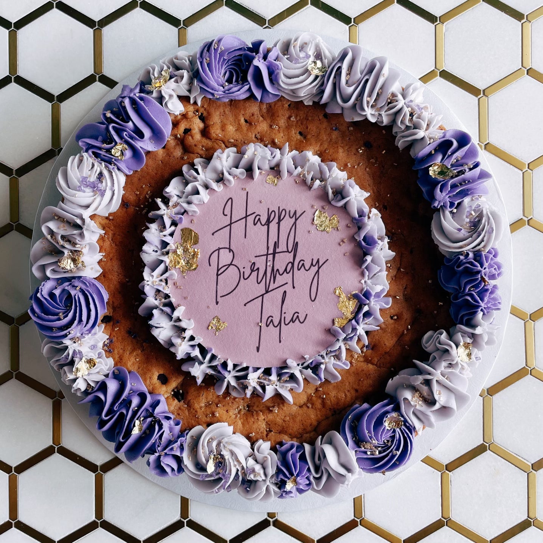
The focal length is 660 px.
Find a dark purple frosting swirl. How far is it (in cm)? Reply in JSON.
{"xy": [126, 129], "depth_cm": 38.5}
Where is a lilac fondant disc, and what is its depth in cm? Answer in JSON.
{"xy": [267, 270], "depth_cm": 40.1}
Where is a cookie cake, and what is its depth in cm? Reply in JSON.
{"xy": [270, 267], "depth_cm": 40.1}
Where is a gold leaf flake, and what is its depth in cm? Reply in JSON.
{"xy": [185, 252], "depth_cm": 39.8}
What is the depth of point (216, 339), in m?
0.40
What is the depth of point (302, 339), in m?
0.40
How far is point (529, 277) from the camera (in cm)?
45.0
